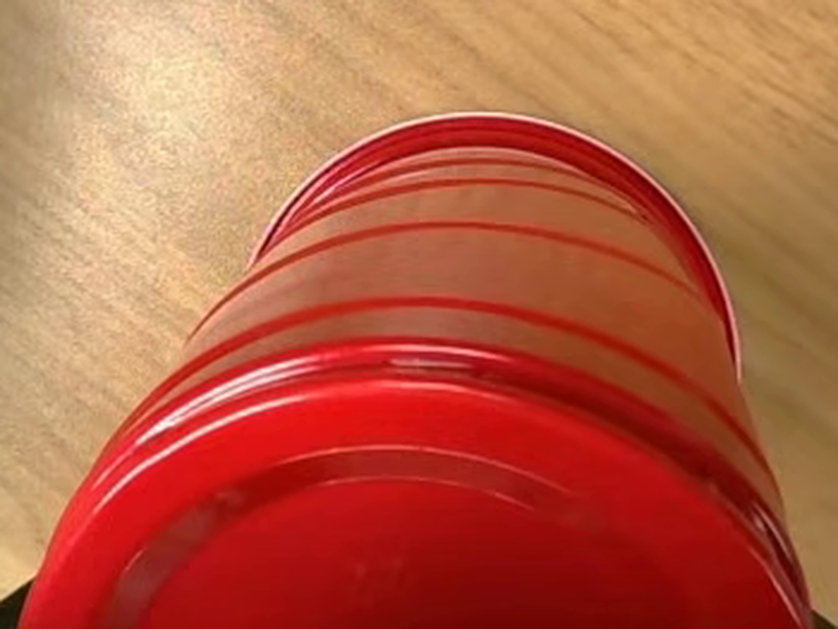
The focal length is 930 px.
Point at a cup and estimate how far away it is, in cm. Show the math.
Location: (444, 599)
Opposite edges: (89, 475), (772, 475)
Size in pixels = 772 - 89 = 683 px
Actual size: about 5.4 cm
Depth = focal length * actual size / size in pixels = 930 * 5.4 / 683 = 7.4 cm
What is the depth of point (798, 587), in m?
0.069
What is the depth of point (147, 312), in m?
0.184
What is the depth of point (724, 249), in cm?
17.2
